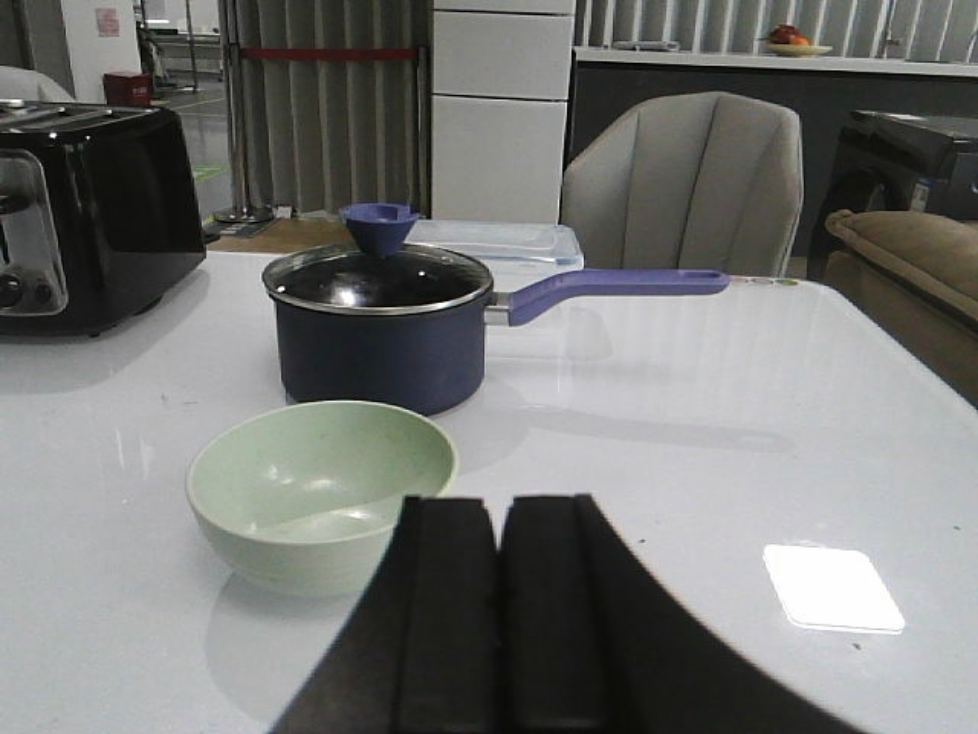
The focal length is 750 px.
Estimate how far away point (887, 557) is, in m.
0.437
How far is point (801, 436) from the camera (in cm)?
56.6
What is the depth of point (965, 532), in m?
0.460
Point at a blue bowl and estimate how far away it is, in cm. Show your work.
Pixel: (378, 228)
Opposite edges: (378, 204), (378, 256)
Apparent span = 256 - 204 = 52 px
Actual span: about 4.2 cm
Distance from the camera = focal length * actual span / apparent span = 750 * 4.2 / 52 = 60.6 cm
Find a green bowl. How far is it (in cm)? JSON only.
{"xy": [297, 493], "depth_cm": 46.5}
